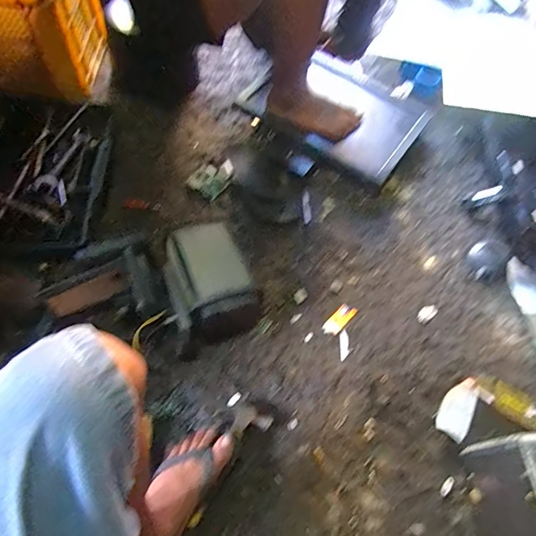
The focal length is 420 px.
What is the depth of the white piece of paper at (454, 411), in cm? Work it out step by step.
Edges: (471, 379), (446, 434)
Real size ≈ 11.5 cm
Apparent size = √((471 − 446)² + (434 − 379)²) = 60 px
Distance from the camera = focal length × real size ÷ apparent size = 420 × 11.5 ÷ 60 = 80.5 cm
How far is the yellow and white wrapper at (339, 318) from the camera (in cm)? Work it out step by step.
Edges: (352, 306), (325, 334)
Real size ≈ 8.0 cm
Apparent size = √((352 − 325)² + (334 − 306)²) = 39 px
Distance from the camera = focal length × real size ÷ apparent size = 420 × 8.0 ÷ 39 = 86.2 cm
